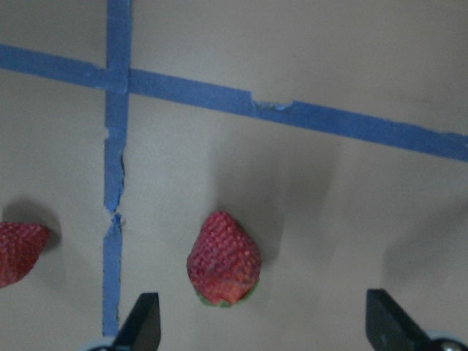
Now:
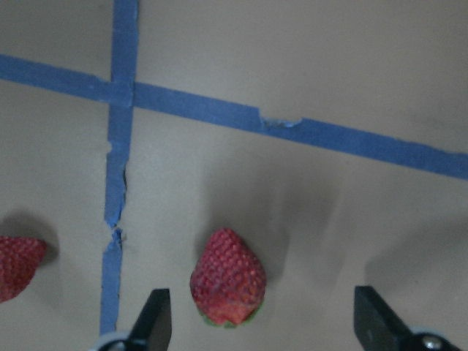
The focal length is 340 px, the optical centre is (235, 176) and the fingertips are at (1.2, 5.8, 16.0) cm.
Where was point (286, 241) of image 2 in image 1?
[280, 223]
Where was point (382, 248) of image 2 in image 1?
[376, 230]
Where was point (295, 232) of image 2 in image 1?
[289, 214]
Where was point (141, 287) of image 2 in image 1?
[141, 271]
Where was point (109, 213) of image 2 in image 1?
[108, 199]
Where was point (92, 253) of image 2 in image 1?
[93, 238]
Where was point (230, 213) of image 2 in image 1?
[225, 196]
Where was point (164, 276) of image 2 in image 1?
[163, 259]
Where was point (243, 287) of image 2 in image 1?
[238, 267]
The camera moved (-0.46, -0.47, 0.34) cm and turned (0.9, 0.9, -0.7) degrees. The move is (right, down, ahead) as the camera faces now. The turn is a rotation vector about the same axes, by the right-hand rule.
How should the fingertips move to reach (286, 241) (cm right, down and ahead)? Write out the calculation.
Match in image 1: (280, 223)
Lens distortion: small
Corrected for the turn = (280, 223) rotated by (-0.9, -0.9, 0.7) degrees = (274, 229)
Shift in x = 274 - 286 = -12 px
Pixels from centre = 274 - 235 = 39 px
Depth = (focal length * move right - pixels from centre * move ahead) / shift = (340 * (-0.46) - 39 * 0.34) / (-12) = (-156.4 - 13.26) / (-12) = -169.66 / (-12) = 14.1 cm
Right of the camera = (x - centre x) * depth / focal length = (286 - 235) * 14.1 / 340 = 2.1 cm
Down from the camera = (y - centre y) * depth / focal length = (241 - 176) * 14.1 / 340 = 2.7 cm
From the fingertips = (right, down, depth) - fingertips = (2.1, 2.7, 14.1) - (1.2, 5.8, 16.0) = (0.9, -3.1, -1.9) cm
Would the fingertips close on that exact spot? no
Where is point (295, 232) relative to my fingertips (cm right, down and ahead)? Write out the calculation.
Match in image 1: (289, 214)
Lens distortion: small
Corrected for the turn = (289, 214) rotated by (-0.9, -0.9, 0.7) degrees = (283, 220)
Shift in x = 283 - 295 = -12 px
Pixels from centre = 283 - 235 = 48 px
Depth = (focal length * move right - pixels from centre * move ahead) / shift = (340 * (-0.46) - 48 * 0.34) / (-12) = (-156.4 - 16.32) / (-12) = -172.72 / (-12) = 14.4 cm
Right of the camera = (x - centre x) * depth / focal length = (295 - 235) * 14.4 / 340 = 2.5 cm
Down from the camera = (y - centre y) * depth / focal length = (232 - 176) * 14.4 / 340 = 2.4 cm
From the fingertips = (right, down, depth) - fingertips = (2.5, 2.4, 14.4) - (1.2, 5.8, 16.0) = (1.3, -3.4, -1.6) cm
Would the fingertips close on that exact spot? no
